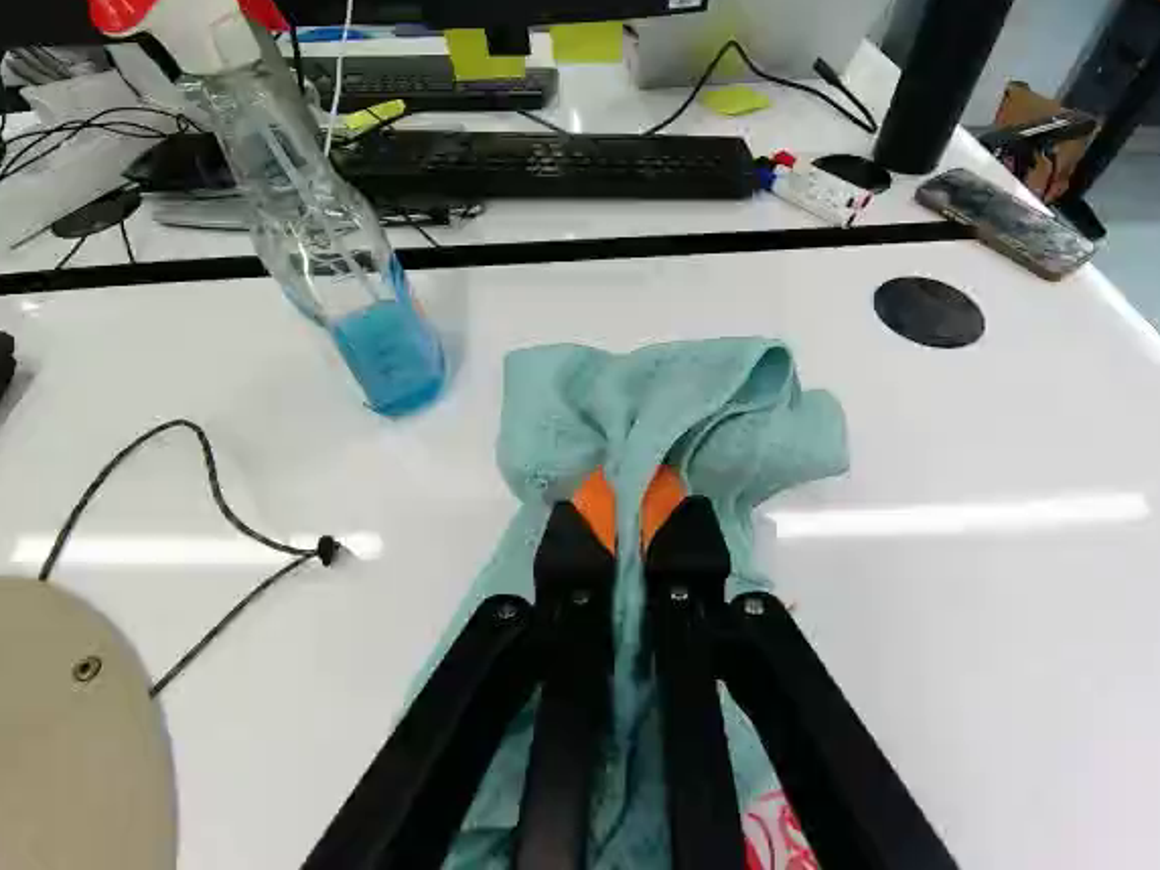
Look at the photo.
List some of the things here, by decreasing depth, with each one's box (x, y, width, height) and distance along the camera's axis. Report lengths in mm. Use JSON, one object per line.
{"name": "cardboard box", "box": [994, 81, 101, 122], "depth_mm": 1784}
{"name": "black keyboard", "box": [302, 55, 256, 57], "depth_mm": 671}
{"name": "yellow sticky note", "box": [700, 85, 71, 31], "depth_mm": 664}
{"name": "yellow sticky note", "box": [341, 99, 65, 33], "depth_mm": 606}
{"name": "yellow sticky note", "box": [550, 22, 73, 43], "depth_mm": 515}
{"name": "yellow sticky note", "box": [444, 28, 81, 53], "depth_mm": 499}
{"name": "black keyboard", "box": [335, 130, 421, 75], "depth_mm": 496}
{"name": "smartphone", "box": [915, 168, 182, 114], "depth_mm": 462}

